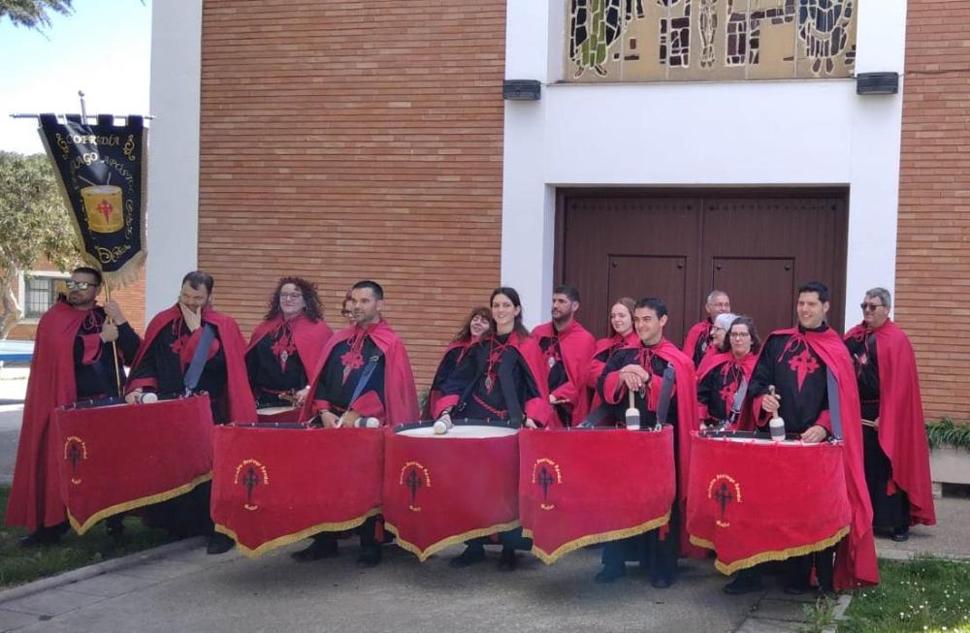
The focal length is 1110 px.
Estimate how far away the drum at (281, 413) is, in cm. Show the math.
Opposite edges: (256, 413), (300, 413)
Real size ≈ 32.4 cm
Apparent size = 300 - 256 = 44 px
Depth = focal length × real size / apparent size = 1110 × 32.4 / 44 = 817.4 cm
